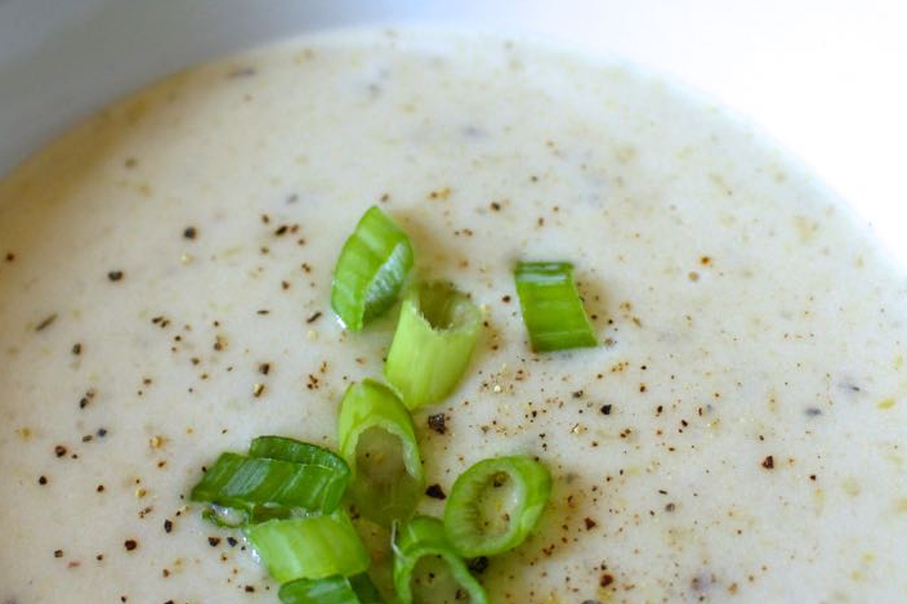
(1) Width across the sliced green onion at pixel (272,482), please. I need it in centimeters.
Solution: 1.1 cm
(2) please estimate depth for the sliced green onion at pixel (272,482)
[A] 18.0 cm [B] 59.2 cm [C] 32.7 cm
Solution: [C]
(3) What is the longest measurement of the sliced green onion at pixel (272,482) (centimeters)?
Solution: 2.1 cm
